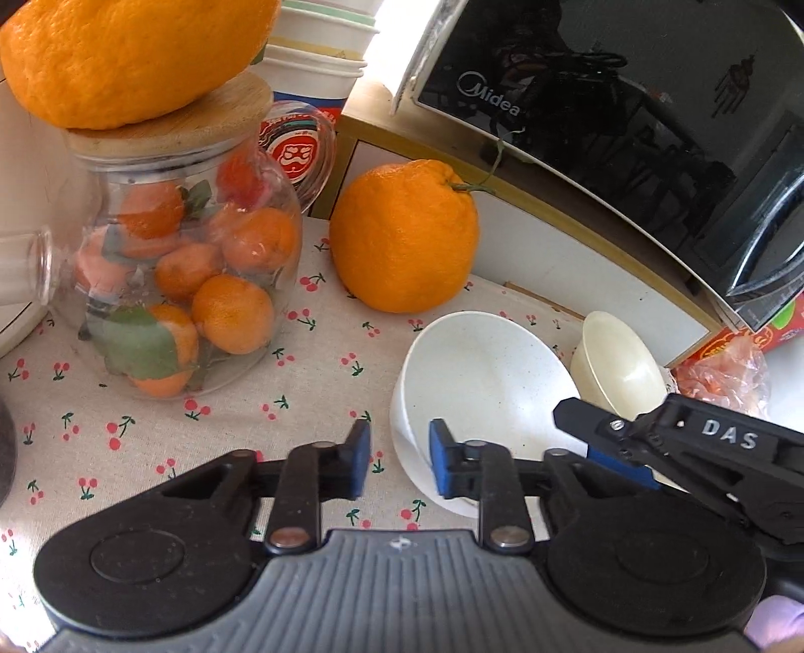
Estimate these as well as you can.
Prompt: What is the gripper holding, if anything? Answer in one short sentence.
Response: The gripper does not appear to be holding anything, as its jaws are open near the rim of the larger white bowl.

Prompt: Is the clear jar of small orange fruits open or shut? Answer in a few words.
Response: Shut with a lid

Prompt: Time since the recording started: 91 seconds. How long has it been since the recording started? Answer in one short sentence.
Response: It has been 91 seconds since the recording started.

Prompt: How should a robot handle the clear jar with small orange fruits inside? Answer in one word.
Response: Gently

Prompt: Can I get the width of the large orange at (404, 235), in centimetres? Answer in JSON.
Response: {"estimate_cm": 9.2}

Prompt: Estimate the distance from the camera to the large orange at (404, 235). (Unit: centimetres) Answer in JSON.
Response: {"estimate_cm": 19.2}

